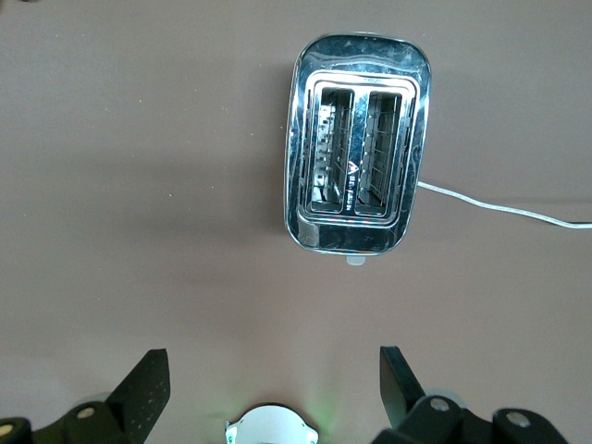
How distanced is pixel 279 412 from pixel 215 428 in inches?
5.74

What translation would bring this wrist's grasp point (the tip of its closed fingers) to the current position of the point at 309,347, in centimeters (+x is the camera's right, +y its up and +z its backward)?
(3.2, -17.6, -51.6)

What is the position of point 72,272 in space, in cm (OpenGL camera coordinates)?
(-40.7, -8.8, -64.1)

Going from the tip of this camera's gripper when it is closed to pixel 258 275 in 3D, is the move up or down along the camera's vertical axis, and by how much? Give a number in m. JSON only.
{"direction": "down", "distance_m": 0.033}

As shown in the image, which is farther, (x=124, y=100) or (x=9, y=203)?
(x=9, y=203)

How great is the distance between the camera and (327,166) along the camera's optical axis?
496mm

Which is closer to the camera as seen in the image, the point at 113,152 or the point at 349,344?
the point at 113,152

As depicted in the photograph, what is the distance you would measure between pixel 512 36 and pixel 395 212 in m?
0.348

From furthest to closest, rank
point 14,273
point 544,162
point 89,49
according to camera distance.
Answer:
point 14,273
point 544,162
point 89,49

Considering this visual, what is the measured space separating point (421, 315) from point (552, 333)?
0.254m

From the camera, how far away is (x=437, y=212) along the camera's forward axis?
60.4 cm

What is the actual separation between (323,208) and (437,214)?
265 mm

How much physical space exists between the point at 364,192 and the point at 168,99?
337 mm

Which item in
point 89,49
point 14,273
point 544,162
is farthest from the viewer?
point 14,273

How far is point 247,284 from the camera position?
2.116 feet

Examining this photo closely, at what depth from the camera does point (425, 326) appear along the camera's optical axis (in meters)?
0.665

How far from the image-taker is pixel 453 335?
67.0cm

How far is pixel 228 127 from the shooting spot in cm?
57.0

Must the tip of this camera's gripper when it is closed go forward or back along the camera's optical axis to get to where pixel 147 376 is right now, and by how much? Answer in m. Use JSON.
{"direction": "back", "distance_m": 0.035}

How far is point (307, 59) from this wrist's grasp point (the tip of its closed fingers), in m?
0.315

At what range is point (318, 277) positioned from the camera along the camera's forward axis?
25.19 inches

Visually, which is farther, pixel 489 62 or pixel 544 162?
pixel 544 162

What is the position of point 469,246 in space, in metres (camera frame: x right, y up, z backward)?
(0.298, -0.040, -0.620)

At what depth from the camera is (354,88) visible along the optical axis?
385 millimetres

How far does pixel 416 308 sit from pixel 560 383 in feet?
1.116

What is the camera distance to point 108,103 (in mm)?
559

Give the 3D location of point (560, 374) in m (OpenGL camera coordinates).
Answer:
(0.511, -0.294, -0.692)
